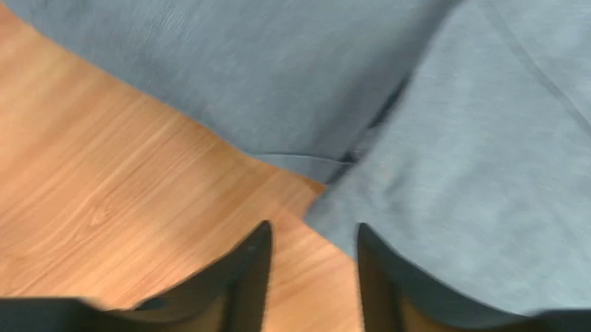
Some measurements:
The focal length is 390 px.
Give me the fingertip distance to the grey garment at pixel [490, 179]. 11.6 centimetres.
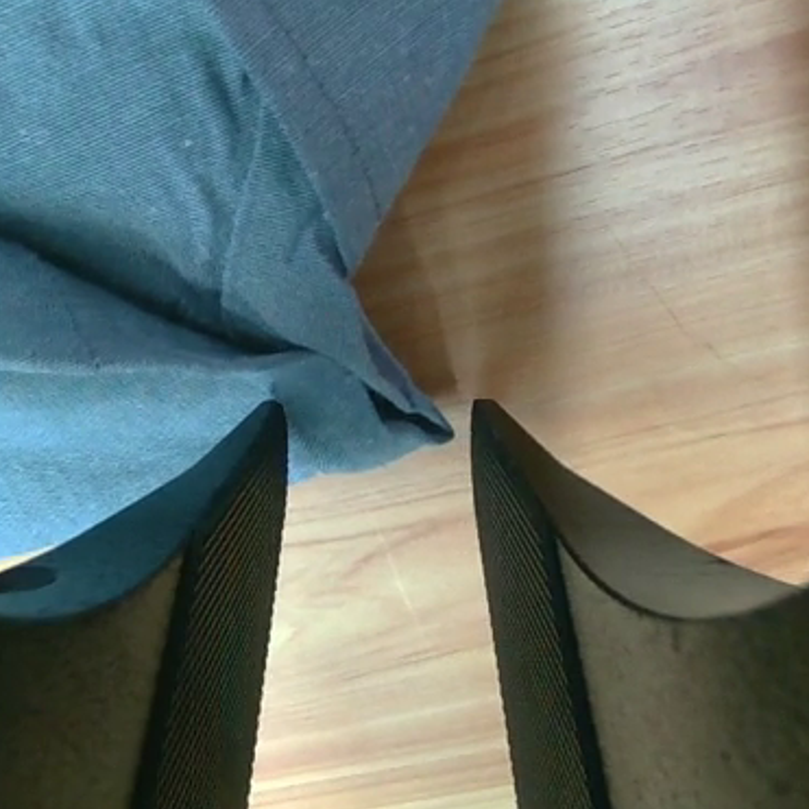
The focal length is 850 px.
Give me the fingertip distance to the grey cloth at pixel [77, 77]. 7.5 centimetres.
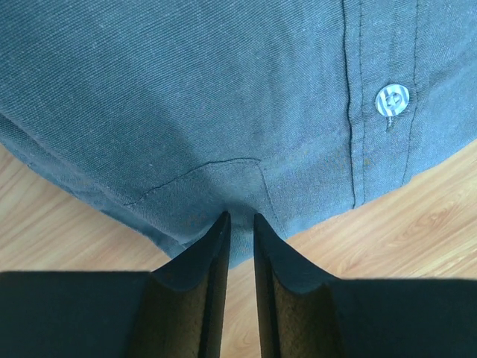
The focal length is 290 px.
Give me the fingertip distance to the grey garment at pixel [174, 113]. 6.6 centimetres.
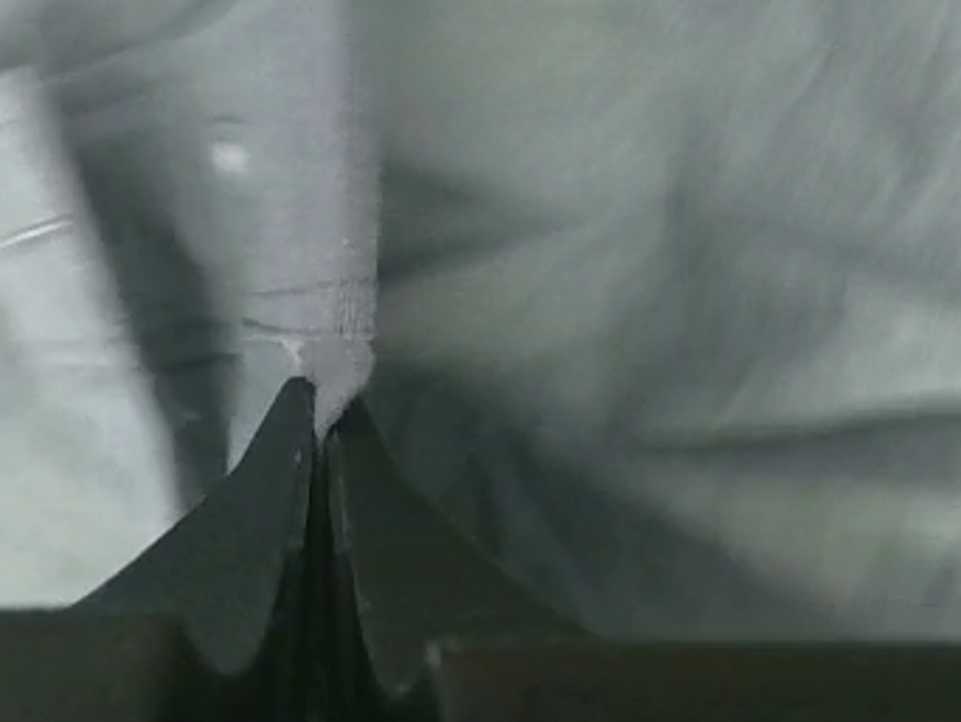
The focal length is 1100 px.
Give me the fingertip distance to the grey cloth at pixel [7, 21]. 8.8 centimetres.
